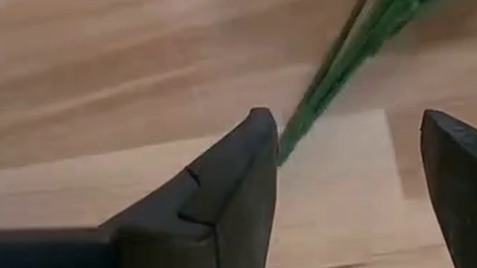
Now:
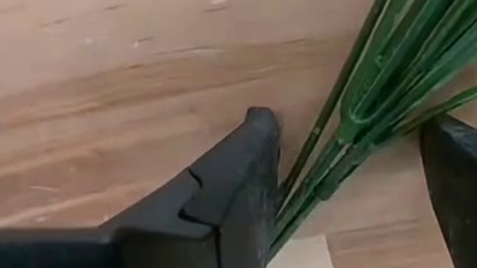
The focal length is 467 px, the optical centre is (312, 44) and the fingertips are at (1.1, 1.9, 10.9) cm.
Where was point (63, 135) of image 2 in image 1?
[164, 15]
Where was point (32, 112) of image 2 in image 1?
out of view
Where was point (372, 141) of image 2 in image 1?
out of view
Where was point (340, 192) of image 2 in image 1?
[387, 51]
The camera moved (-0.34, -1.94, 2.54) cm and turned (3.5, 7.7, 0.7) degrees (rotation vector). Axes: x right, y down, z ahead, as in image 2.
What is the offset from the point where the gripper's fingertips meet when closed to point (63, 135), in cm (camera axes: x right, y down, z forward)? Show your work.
In image 1: (164, 15)
Lens distortion: small
With the camera's turn undone = (164, 15) rotated by (-3.5, -7.7, -0.7) degrees = (92, 45)
Disparity in y = 45 - 135 = -90 px
Pixels from centre = 45 - 44 = 1 px
Depth = (focal length × move down - pixels from centre × move ahead) / disparity = (467 × (-1.94) - 1 × 2.54) / (-90) = (-905.98 - 2.54) / (-90) = -908.52 / (-90) = 10.1 cm
Right of the camera = (x - centre x) × depth / focal length = (63 - 312) × 10.1 / 467 = -5.4 cm
Down from the camera = (y - centre y) × depth / focal length = (135 - 44) × 10.1 / 467 = 2.0 cm
From the fingertips = (right, down, depth) - fingertips = (-5.4, 2.0, 10.1) - (1.1, 1.9, 10.9) = (-6.5, 0.1, -0.8) cm
Between the fingers? no
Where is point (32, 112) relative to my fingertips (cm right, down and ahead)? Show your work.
In image 1: out of view, so can't triangulate
Depth by eye ≈ 9.9 cm
Right of the camera = (x - centre x) × depth / focal length = (32 - 312) × 9.9 / 467 = -5.9 cm
Down from the camera = (y - centre y) × depth / focal length = (112 - 44) × 9.9 / 467 = 1.4 cm
From the fingertips = (right, down, depth) - fingertips = (-5.9, 1.4, 9.9) - (1.1, 1.9, 10.9) = (-7.0, -0.5, -1.0) cm
Between the fingers? no
